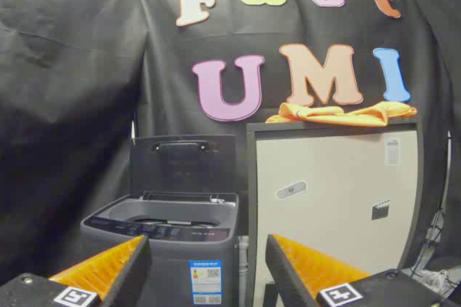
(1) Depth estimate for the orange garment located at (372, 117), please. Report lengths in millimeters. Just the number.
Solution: 367
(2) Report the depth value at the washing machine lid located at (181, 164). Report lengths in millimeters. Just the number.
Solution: 735
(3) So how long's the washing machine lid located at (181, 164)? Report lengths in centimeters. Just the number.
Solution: 33.9
